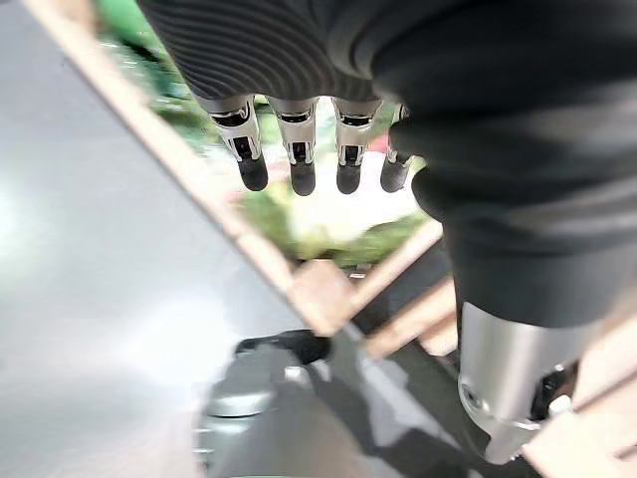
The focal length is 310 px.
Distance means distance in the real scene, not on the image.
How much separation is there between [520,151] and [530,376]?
0.173 feet

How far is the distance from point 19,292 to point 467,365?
80.5cm

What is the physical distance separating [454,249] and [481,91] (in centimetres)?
3.2

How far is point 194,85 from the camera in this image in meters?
0.089

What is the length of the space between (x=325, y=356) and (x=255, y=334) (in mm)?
233

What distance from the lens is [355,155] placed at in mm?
153

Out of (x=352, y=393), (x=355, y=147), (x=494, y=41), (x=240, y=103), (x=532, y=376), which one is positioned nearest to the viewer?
(x=494, y=41)

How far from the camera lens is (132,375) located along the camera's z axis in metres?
0.602

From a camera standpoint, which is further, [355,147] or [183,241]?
[183,241]

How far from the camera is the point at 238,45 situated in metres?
0.071

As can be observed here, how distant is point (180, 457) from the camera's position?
59.3cm

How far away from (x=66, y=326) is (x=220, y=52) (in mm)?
725

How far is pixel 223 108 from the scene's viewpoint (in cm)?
10.9

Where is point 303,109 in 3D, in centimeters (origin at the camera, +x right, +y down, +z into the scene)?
(-0.9, -5.9, 12.3)

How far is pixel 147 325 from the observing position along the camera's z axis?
0.620m

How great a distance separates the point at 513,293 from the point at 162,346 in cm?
68.2

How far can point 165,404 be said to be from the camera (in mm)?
603

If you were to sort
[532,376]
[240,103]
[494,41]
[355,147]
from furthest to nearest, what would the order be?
[355,147] > [240,103] > [532,376] > [494,41]

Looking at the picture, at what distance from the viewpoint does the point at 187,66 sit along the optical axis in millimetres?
81

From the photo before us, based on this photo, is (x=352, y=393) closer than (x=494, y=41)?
No

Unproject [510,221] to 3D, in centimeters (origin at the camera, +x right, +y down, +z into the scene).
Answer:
(3.3, -0.6, 5.6)

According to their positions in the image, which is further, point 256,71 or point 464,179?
point 256,71

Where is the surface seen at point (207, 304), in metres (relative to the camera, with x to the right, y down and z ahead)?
(-0.244, 0.097, 0.646)
